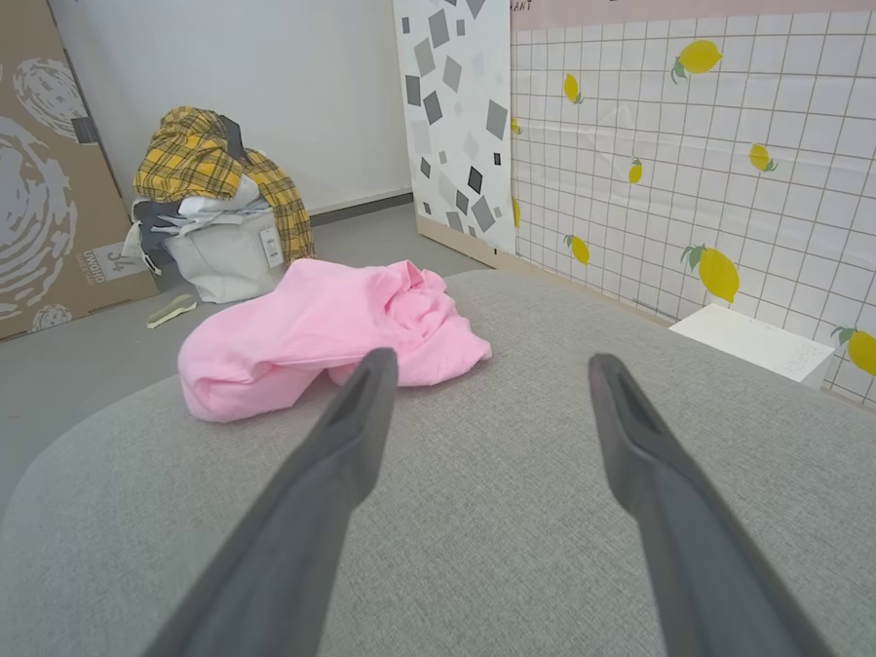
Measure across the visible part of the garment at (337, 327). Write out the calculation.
Actual size ≈ 21.6 cm
Opposite edges: (179, 356), (456, 306)
Apparent size = √((456 - 179)² + (356 - 306)²) = 281 px
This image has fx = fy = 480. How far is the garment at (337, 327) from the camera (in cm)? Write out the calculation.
Distance = focal length × actual size / apparent size = 480 × 21.6 / 281 = 36.9 cm
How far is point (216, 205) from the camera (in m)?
1.202
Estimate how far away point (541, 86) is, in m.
1.061
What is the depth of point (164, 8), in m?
1.414
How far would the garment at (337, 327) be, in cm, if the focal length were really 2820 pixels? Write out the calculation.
Distance = focal length × actual size / apparent size = 2820 × 21.6 / 281 = 216.8 cm
